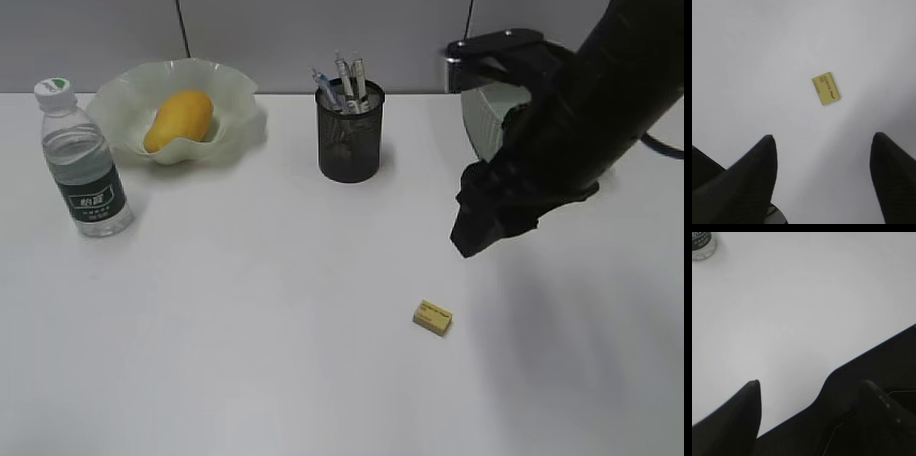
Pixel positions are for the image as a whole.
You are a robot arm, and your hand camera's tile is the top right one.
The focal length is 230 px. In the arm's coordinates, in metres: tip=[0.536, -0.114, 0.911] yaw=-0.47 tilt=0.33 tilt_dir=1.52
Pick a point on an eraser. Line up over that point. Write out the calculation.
Eraser: pixel (825, 88)
Where the gripper would land: (838, 111)
Error right in the picture ≈ -0.013 m
Error up in the picture ≈ 0.026 m
Picture right, in the arm's axes = (cos(yaw), sin(yaw)) = (cos(-0.47), sin(-0.47)) = (0.892, -0.453)
Picture up, in the arm's axes = (-sin(yaw), cos(yaw)) = (0.453, 0.892)
Move = error right · picture right + error up · picture up = -0.013 · (0.892, -0.453) + 0.026 · (0.453, 0.892) = (0.000, 0.029) m
Goal = tip + move = (0.536, -0.114) + (0.000, 0.029) = (0.536, -0.085) m
Length of the move = √(0.000² + 0.029²) = 0.029 m
Lined up before the move (within 0.02 m)? 0.029 ≥ 0.02, so no
